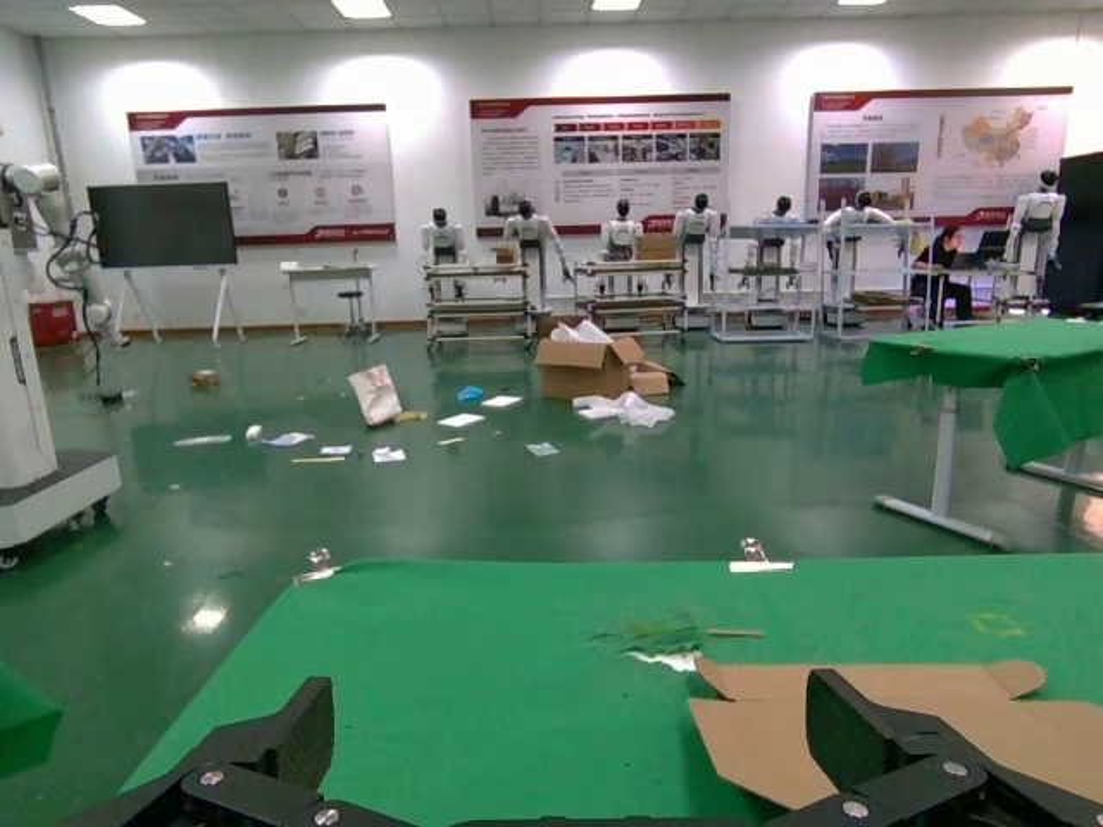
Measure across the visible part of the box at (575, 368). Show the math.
Actual size ≈ 54.3 cm
Endpoints: (542, 369), (628, 367)
Size in pixels = sqrt((628 - 542)^2 + (369 - 367)^2) = 86 px
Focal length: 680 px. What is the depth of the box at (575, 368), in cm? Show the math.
Distance = focal length * actual size / size in pixels = 680 * 54.3 / 86 = 429.3 cm
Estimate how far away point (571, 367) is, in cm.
419.8
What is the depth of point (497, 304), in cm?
558.1
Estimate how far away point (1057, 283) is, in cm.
498.8
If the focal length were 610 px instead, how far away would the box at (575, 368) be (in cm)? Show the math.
Distance = focal length * actual size / size in pixels = 610 * 54.3 / 86 = 385.2 cm
